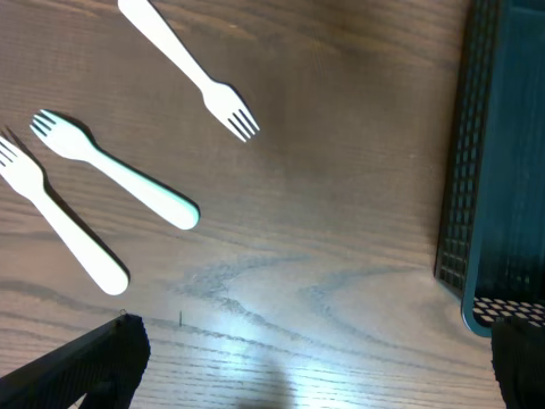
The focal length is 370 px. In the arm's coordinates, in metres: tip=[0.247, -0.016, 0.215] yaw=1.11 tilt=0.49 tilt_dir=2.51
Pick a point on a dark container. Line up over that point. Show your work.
Dark container: at (538, 159)
Where the gripper would land: (288, 250)
Gap right in the image ≈ 0.228 m
Gap up in the image ≈ 0.084 m
Image right, in the arm's axes = (cos(yaw), sin(yaw)) = (cos(1.11), sin(1.11)) = (0.445, 0.896)
Image up, in the arm's axes = (-sin(yaw), cos(yaw)) = (-0.896, 0.445)
Move = gap right * image right + gap up * image up = 0.228 * (0.445, 0.896) + 0.084 * (-0.896, 0.445) = (0.026, 0.242) m
New position = tip + move = (0.247, -0.016) + (0.026, 0.242) = (0.273, 0.226) m
Distance to move = sqrt(0.026^2 + 0.242^2) = 0.243 m
Lined up before the move (within 0.02 m)? 0.243 >= 0.02, so no
